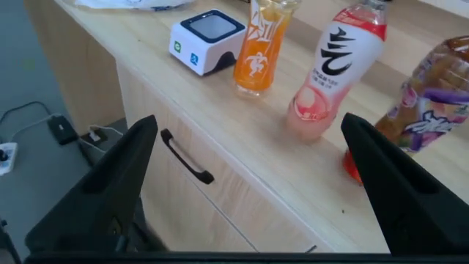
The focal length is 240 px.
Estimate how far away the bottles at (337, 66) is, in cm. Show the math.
True size ≈ 6.0 cm
Edge pixels: (316, 51), (358, 81)
Size in the image = √((358 − 316)² + (81 − 51)²) = 52 px
Distance from the camera = focal length × true size / size in the image = 240 × 6.0 / 52 = 27.7 cm
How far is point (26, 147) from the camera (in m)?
1.30
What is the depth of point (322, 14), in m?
0.62
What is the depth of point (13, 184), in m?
1.16
